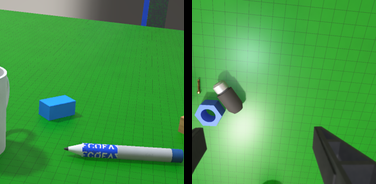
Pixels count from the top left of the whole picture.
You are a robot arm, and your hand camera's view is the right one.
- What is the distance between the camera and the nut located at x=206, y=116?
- roughly 0.221m
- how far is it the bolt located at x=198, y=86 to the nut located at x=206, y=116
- roughly 0.044m
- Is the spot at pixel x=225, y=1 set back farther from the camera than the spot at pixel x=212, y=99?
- no
